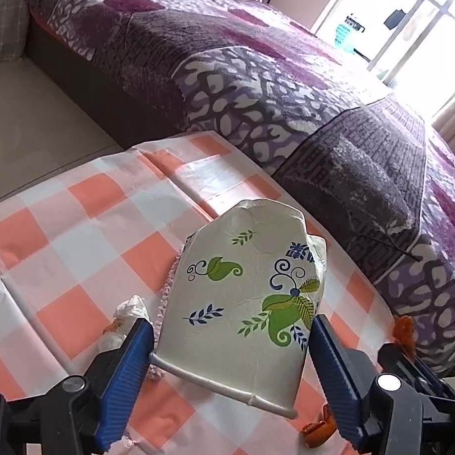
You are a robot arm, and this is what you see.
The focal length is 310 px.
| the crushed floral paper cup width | 5.5 centimetres. |
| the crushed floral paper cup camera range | 11.1 centimetres. |
